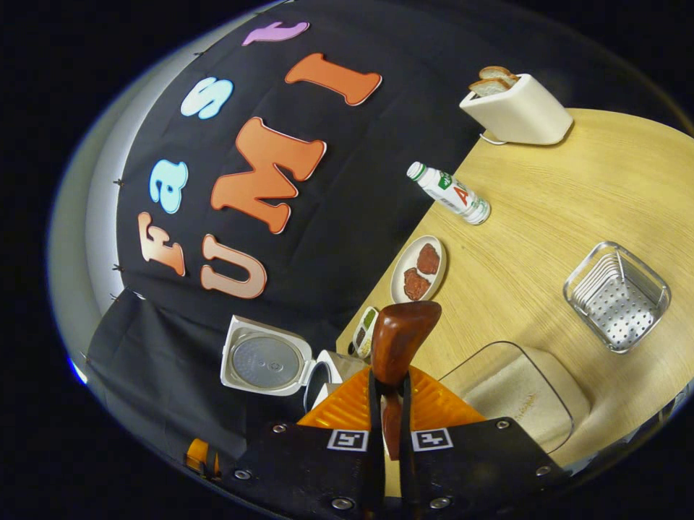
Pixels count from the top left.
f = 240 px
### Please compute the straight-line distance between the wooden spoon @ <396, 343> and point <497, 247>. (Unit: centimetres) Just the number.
38.6

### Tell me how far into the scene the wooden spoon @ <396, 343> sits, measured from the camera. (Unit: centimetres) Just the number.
9.3

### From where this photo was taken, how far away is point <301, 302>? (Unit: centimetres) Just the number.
93.5

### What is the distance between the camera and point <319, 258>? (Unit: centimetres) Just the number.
83.2

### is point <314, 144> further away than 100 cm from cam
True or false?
False.

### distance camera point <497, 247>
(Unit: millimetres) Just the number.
367

